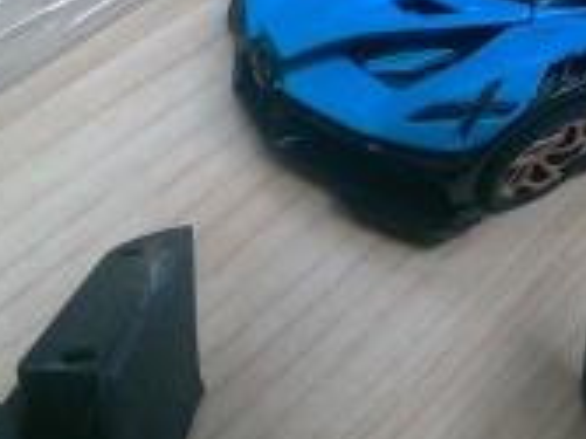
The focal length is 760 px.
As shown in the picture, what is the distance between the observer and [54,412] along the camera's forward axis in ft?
0.217

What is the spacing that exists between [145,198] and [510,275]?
2.32 inches

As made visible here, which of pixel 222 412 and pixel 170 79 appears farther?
pixel 170 79

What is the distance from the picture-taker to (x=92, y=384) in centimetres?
6.5

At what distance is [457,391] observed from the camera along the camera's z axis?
106 mm

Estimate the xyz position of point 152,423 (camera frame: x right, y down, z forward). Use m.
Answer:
(-0.014, 0.021, 0.076)

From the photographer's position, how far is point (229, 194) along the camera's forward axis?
12.5cm

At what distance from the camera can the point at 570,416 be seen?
10.3cm

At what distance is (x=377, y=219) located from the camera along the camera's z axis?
12.1 centimetres

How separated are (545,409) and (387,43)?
5.8 centimetres

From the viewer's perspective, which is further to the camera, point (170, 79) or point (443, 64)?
point (170, 79)

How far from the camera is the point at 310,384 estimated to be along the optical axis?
10.7cm

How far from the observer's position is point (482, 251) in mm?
118

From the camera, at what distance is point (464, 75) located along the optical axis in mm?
111

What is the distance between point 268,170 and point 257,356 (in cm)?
3.3

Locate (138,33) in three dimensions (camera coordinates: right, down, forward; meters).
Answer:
(-0.028, -0.034, 0.144)

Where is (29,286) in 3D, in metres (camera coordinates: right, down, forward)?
(-0.040, 0.010, 0.117)

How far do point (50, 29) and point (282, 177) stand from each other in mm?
55

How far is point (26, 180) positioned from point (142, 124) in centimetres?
2.1

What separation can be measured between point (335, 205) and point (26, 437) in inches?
2.66
